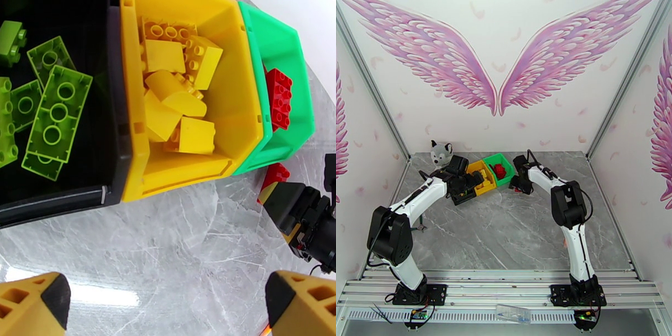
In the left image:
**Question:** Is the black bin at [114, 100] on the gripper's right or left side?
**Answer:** left

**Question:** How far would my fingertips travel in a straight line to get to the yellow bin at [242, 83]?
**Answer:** around 18 cm

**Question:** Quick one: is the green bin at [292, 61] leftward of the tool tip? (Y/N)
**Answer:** N

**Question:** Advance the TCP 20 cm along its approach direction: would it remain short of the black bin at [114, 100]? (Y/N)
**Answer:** N

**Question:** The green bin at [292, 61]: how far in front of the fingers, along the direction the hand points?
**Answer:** around 23 cm

